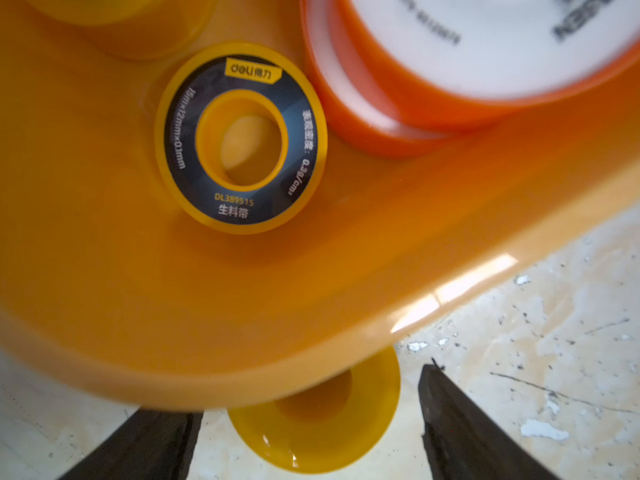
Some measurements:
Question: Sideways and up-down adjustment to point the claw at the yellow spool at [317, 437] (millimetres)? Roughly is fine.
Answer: 4 mm right; 8 mm down

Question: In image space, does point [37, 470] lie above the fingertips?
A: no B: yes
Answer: A

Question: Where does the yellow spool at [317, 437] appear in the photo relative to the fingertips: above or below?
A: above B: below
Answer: B

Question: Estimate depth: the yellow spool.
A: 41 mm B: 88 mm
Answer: B

